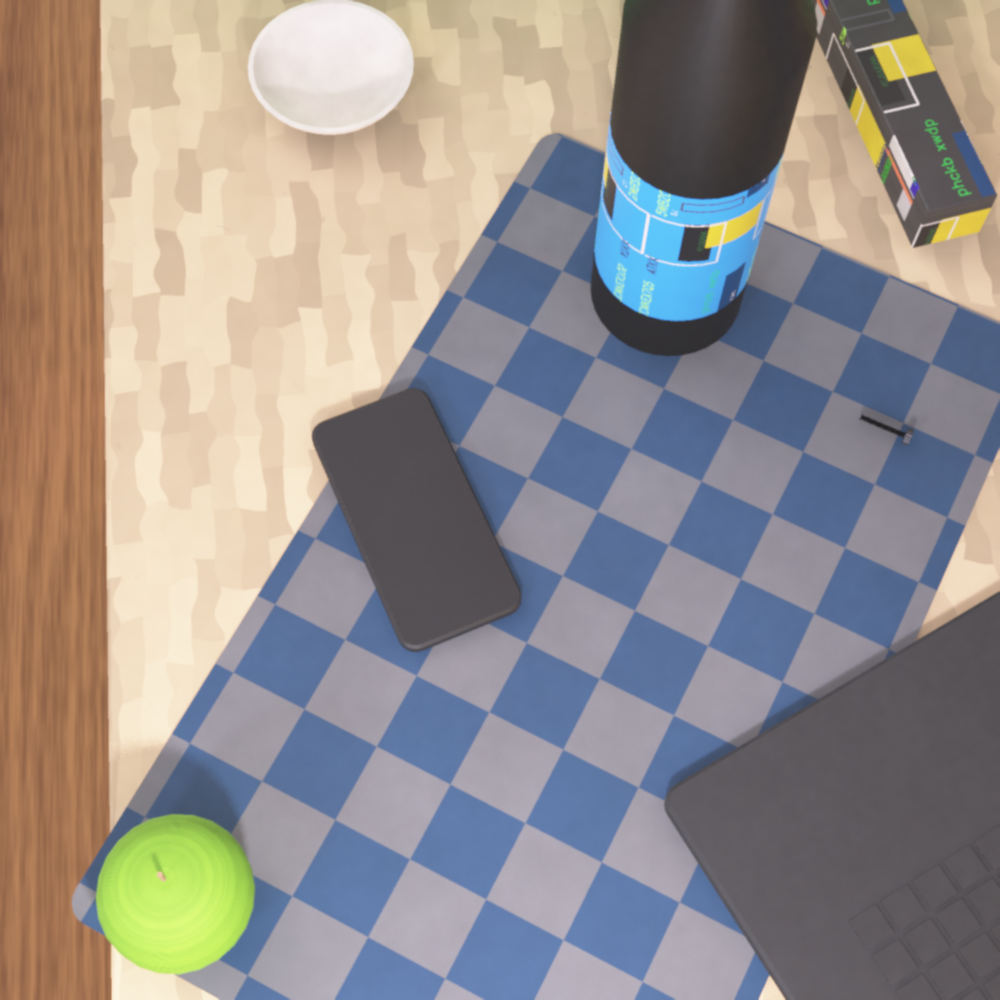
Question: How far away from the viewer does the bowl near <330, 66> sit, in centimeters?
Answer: 101.3cm

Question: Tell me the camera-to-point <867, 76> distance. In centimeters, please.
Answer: 97.1cm

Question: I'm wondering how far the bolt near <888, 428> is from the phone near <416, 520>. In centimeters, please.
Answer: 26.7cm

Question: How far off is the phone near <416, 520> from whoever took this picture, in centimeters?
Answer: 88.4cm

